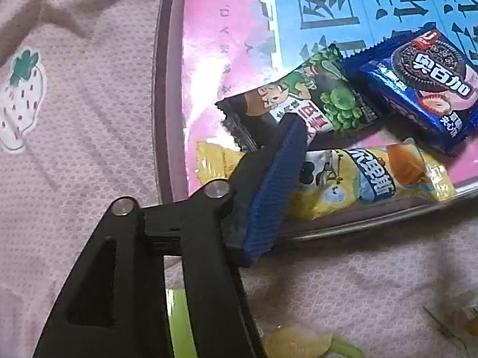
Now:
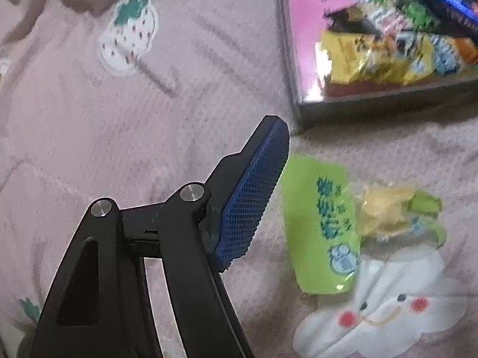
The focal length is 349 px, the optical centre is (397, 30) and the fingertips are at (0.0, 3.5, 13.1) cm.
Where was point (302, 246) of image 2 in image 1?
out of view
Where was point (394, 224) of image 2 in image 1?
out of view
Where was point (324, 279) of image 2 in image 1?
out of view
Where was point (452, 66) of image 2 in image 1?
[385, 189]
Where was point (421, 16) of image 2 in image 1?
[348, 110]
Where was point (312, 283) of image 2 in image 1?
out of view
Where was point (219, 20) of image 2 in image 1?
[102, 94]
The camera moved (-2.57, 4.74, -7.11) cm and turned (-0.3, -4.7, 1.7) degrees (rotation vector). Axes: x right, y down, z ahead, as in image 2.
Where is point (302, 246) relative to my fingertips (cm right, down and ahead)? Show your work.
In image 1: out of view, so can't triangulate
Estimated depth ≈ 14.0 cm
Right of the camera ≈ -4.6 cm
Down from the camera ≈ 10.4 cm
Offset = (right, down, depth) - fingertips = (-4.6, 10.4, 14.0) - (0.0, 3.5, 13.1) = (-4.6, 6.9, 0.9) cm
Would the fingertips close on that exact spot? no
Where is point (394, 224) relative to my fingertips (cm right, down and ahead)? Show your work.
In image 1: out of view, so can't triangulate
Estimated depth ≈ 15.9 cm
Right of the camera ≈ -0.1 cm
Down from the camera ≈ 10.0 cm
Offset = (right, down, depth) - fingertips = (-0.1, 10.0, 15.9) - (0.0, 3.5, 13.1) = (-0.1, 6.5, 2.8) cm
Would the fingertips close on that exact spot? no
